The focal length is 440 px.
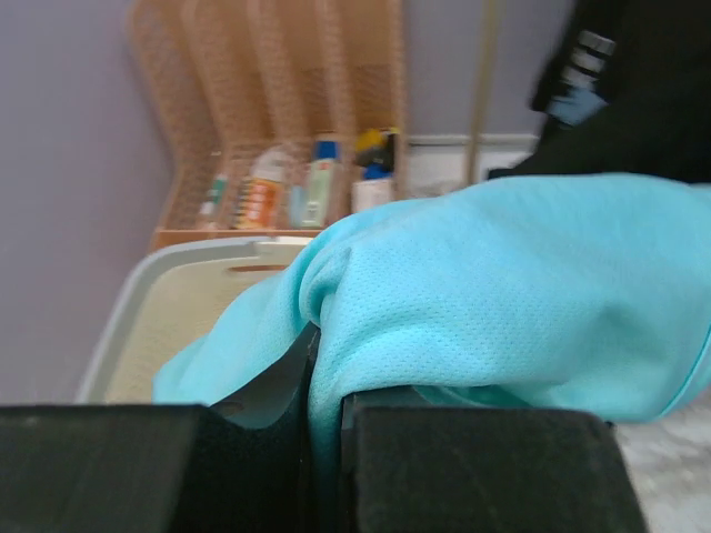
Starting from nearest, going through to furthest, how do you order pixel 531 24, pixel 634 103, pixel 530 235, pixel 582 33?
pixel 530 235, pixel 634 103, pixel 582 33, pixel 531 24

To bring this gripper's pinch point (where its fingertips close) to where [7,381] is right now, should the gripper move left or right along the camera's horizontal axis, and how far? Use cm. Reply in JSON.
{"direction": "left", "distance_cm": 33.0}

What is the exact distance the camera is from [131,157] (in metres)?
0.574

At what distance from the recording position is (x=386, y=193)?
0.628 m

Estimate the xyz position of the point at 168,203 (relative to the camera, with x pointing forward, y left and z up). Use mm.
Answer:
(611, 270, 97)

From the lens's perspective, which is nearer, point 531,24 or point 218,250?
point 218,250

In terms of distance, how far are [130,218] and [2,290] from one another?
19.4cm

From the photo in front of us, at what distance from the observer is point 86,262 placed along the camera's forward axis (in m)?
0.503

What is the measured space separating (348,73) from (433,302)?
0.608 meters

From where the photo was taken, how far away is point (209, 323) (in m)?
0.526

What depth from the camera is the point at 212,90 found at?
579mm

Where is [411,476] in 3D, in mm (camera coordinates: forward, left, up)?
(30, -4, -14)

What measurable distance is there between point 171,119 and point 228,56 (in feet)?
0.390

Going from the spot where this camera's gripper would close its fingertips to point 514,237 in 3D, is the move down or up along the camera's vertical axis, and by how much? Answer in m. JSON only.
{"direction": "up", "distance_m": 0.028}

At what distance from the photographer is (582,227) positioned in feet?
0.394

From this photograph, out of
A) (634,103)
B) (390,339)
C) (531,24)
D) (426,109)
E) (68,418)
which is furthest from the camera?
(426,109)

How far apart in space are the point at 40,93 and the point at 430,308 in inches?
20.59

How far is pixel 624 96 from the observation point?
32.5cm

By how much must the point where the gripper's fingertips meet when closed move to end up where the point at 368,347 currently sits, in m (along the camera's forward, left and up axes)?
(-0.058, -0.009, 0.003)

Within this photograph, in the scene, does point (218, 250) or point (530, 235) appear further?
point (218, 250)

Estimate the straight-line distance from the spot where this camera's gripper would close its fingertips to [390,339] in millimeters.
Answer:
60

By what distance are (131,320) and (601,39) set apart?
49.7cm

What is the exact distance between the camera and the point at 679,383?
0.420 feet

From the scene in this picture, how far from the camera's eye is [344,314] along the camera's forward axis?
95 mm

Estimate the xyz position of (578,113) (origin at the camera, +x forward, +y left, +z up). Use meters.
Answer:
(0.417, -0.211, 0.153)

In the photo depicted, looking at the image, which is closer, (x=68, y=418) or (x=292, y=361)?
(x=68, y=418)

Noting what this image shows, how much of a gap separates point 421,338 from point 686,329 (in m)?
0.084
